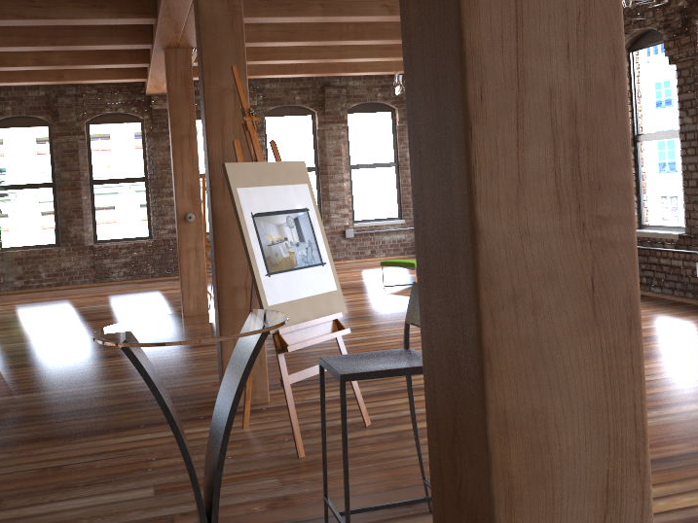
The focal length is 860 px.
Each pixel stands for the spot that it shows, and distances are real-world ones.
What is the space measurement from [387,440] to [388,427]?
0.84 ft

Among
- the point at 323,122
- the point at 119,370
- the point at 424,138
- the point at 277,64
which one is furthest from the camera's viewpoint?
the point at 323,122

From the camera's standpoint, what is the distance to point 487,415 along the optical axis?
1359 mm

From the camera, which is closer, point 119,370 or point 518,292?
point 518,292

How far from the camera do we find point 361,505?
387cm

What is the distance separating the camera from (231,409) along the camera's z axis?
3174 millimetres

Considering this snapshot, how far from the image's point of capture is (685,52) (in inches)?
320

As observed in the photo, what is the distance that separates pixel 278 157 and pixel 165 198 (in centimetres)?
984

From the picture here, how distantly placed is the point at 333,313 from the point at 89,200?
10251 millimetres

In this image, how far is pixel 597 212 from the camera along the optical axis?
4.54 ft

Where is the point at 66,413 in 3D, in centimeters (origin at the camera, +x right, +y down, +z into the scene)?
(-188, 101, 590)

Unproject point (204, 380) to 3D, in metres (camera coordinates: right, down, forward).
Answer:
(-1.08, 0.89, 6.61)

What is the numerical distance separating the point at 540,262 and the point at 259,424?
4128 mm

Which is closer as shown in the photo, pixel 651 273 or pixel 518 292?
pixel 518 292

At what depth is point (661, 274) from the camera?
8.96 m

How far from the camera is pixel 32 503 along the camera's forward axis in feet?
13.8

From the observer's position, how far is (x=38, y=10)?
313 inches

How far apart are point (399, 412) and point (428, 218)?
392cm

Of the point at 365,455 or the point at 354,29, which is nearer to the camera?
the point at 365,455

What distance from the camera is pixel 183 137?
9807 mm

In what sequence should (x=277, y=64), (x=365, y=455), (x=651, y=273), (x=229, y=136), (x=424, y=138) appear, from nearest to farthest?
(x=424, y=138) → (x=365, y=455) → (x=229, y=136) → (x=651, y=273) → (x=277, y=64)

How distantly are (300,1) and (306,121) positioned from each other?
263 inches

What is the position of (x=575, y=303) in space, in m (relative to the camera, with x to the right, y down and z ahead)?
(0.36, 0.07, 1.38)
